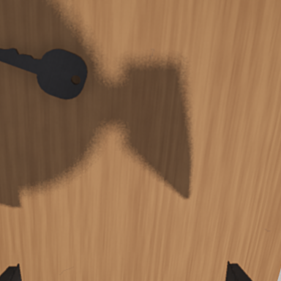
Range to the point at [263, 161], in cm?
15.9 centimetres.
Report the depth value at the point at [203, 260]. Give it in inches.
7.0 inches.
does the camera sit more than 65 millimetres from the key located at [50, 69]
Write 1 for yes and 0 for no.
1
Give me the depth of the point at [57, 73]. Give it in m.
0.134 metres.
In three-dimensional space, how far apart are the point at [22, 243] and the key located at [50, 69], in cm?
9.0 centimetres.
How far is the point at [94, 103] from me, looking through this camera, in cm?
14.3 centimetres.
